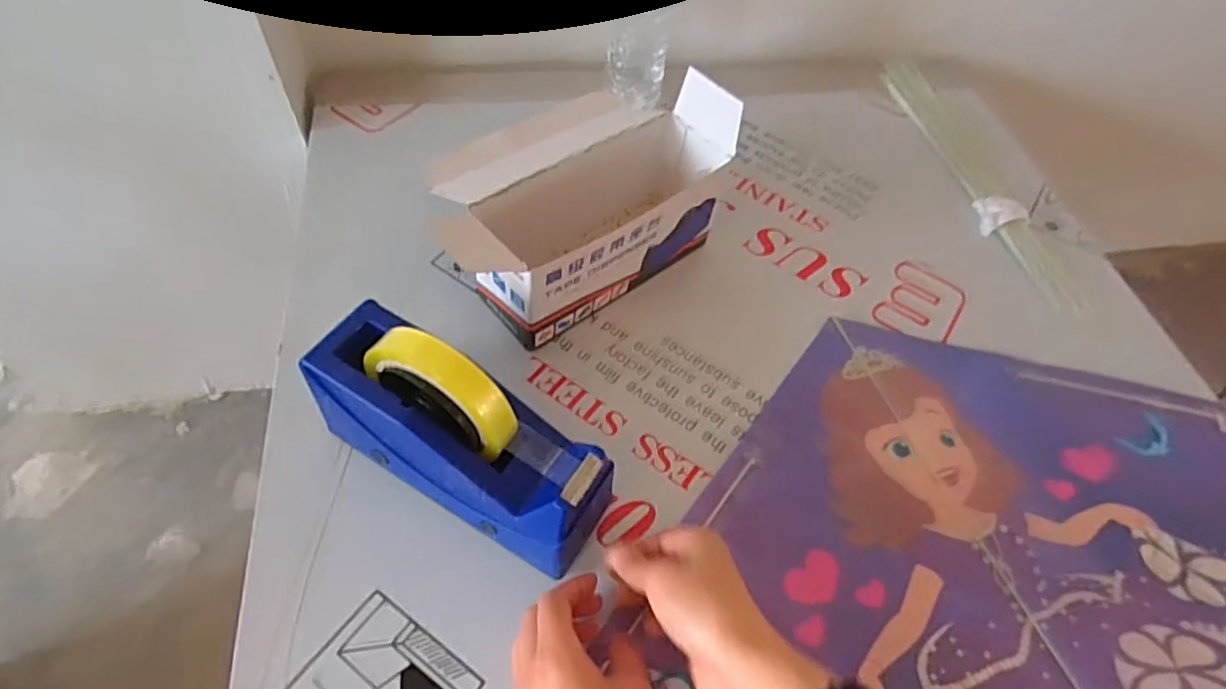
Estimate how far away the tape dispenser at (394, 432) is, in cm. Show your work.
Endpoints: (315, 343), (595, 526)
Real size ≈ 21.7 cm
Size in the image = √((595 − 315)² + (526 − 343)²) = 334 px
Focal length ≈ 640 px
Depth = focal length × real size / size in the image = 640 × 21.7 / 334 = 41.6 cm
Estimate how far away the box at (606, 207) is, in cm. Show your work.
Endpoints: (457, 269), (734, 95)
Real size ≈ 28.1 cm
Size in the image = √((734 − 457)² + (269 − 95)²) = 327 px
Depth = focal length × real size / size in the image = 640 × 28.1 / 327 = 55.0 cm
